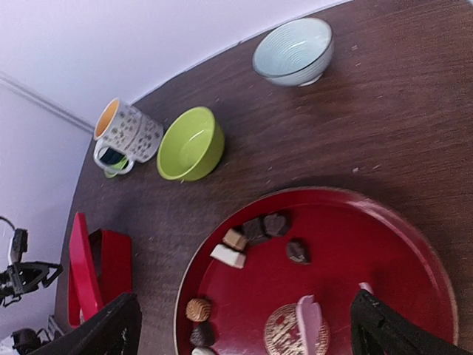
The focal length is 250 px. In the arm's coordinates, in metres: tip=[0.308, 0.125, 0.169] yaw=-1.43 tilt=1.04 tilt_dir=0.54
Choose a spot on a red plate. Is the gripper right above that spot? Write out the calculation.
Red plate: pixel (358, 242)
Going straight down, the gripper lands at: (337, 298)
Gap right in the image ≈ 0.027 m
Gap up in the image ≈ 0.051 m
Image right, in the arm's axes = (cos(yaw), sin(yaw)) = (cos(-1.43), sin(-1.43)) = (0.140, -0.990)
Image up, in the arm's axes = (-sin(yaw), cos(yaw)) = (0.990, 0.140)
Move = gap right × image right + gap up × image up = 0.027 × (0.140, -0.990) + 0.051 × (0.990, 0.140) = (0.054, -0.020) m
Goal = tip + move = (0.308, 0.125) + (0.054, -0.020) = (0.362, 0.105) m
Length of the move = √(0.054² + (-0.020)²) = 0.058 m
Lined up (within 0.02 m)? 0.058 ≥ 0.02, so no
